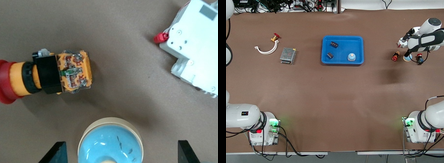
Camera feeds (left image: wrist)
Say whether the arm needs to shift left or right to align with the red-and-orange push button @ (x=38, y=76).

Easy: left.

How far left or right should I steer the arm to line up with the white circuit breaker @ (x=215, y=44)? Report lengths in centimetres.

Estimate: 7.6 cm right.

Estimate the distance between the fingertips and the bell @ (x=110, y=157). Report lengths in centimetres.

It measures 1.5 cm.

